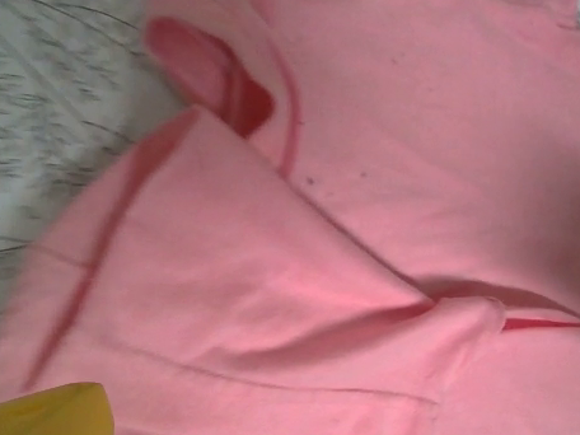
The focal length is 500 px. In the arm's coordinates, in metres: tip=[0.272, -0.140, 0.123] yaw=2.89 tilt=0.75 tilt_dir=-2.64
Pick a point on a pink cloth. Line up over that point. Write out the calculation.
Pink cloth: pixel (411, 163)
Spot straight below the gripper: (193, 325)
Error right in the picture ~ 0.107 m
Error up in the picture ~ 0.067 m
Picture right, in the arm's axes = (cos(yaw), sin(yaw)) = (cos(2.89), sin(2.89)) = (-0.969, 0.249)
Picture up, in the arm's axes = (-sin(yaw), cos(yaw)) = (-0.249, -0.969)
Move = error right * picture right + error up * picture up = 0.107 * (-0.969, 0.249) + 0.067 * (-0.249, -0.969) = (-0.120, -0.038) m
Goal = tip + move = (0.272, -0.140) + (-0.120, -0.038) = (0.152, -0.178) m
Distance to move = sqrt((-0.120)**2 + (-0.038)**2) = 0.126 m
Already lined up (within 0.02 m)? 0.126 >= 0.02, so no
